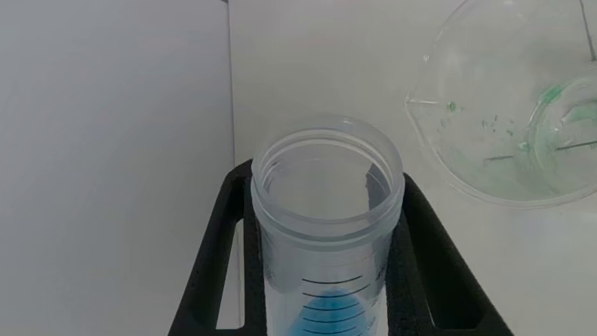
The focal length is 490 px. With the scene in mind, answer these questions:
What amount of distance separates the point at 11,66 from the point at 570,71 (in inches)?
12.57

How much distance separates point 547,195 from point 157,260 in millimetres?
254

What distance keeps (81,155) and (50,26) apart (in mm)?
89

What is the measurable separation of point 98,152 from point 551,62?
27.9 centimetres

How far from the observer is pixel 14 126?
29.7 centimetres

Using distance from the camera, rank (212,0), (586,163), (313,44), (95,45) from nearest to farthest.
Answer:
(586,163)
(95,45)
(313,44)
(212,0)

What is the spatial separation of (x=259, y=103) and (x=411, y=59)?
14.3 centimetres

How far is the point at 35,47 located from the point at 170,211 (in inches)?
5.65

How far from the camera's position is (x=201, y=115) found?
1.333 ft

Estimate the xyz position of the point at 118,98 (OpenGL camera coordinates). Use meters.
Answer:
(-0.131, 0.050, -0.352)

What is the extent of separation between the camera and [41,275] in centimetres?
28.7

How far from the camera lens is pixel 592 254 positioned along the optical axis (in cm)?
24.2

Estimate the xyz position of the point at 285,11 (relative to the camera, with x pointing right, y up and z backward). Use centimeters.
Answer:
(-1.1, 12.7, -40.7)

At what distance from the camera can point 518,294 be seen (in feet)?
0.865

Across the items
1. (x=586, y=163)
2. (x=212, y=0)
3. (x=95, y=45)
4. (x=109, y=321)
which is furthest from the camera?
(x=212, y=0)

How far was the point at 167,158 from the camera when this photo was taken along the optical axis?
1.226ft

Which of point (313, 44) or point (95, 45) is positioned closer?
point (95, 45)

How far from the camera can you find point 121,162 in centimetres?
34.4

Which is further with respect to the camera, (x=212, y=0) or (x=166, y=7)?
(x=212, y=0)

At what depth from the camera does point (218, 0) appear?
0.443 m

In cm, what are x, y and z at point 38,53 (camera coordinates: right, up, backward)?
(-17.0, 7.5, -31.6)

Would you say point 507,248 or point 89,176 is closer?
point 507,248

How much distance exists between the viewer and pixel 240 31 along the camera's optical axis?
44.0 cm
